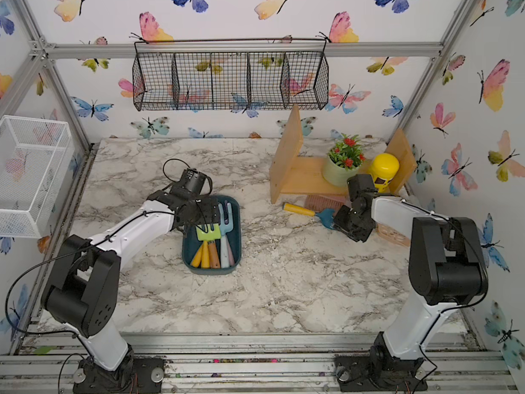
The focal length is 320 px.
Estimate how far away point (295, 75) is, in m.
1.001
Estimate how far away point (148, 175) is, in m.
1.136
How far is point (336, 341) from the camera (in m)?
0.829
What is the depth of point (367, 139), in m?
1.241
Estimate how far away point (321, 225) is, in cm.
100.9
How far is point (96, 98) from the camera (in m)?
1.114
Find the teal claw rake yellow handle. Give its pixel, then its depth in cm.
(205, 248), 92.0 cm
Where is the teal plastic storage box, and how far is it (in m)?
(191, 243), 0.958 m
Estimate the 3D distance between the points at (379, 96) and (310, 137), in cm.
27.3
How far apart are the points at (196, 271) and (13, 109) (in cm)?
63.5
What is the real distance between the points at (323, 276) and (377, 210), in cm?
29.7
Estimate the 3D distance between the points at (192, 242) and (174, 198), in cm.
32.8
